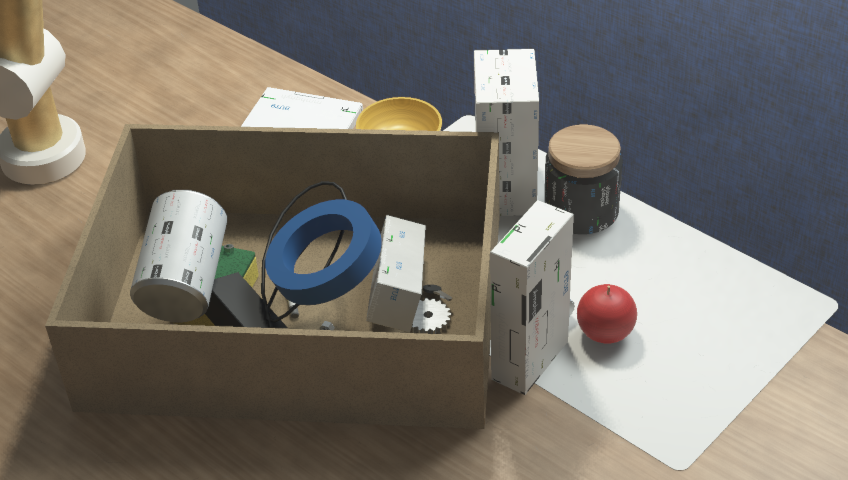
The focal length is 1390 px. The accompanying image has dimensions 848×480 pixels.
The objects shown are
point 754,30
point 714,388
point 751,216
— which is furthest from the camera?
point 751,216

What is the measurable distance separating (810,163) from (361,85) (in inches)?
32.12

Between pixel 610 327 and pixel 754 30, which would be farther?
pixel 754 30

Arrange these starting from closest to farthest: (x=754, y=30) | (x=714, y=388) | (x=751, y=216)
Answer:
(x=714, y=388) → (x=754, y=30) → (x=751, y=216)

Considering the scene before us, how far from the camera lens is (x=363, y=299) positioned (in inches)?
56.98

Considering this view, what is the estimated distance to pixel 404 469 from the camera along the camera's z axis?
128.7 cm

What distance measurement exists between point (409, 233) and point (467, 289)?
0.09 meters

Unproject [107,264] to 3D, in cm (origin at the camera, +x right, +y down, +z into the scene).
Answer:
(-32.3, 2.5, 142.4)

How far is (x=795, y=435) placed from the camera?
1298mm

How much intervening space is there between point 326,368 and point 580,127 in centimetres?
41.3

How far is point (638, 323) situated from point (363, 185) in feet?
1.09

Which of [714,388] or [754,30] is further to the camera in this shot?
[754,30]

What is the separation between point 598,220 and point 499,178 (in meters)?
0.12

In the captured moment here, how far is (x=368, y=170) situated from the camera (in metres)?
1.50

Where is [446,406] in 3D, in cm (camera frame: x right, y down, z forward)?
(2.1, 15.5, 130.0)

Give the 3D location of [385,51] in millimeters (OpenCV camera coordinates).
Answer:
(-61, -297, 2195)

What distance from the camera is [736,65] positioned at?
5.691ft

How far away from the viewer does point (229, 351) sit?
127.4 cm

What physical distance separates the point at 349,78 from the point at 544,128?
0.41 meters

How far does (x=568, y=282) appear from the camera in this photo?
133.4cm

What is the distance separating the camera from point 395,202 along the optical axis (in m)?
1.52

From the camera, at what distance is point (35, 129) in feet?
5.19
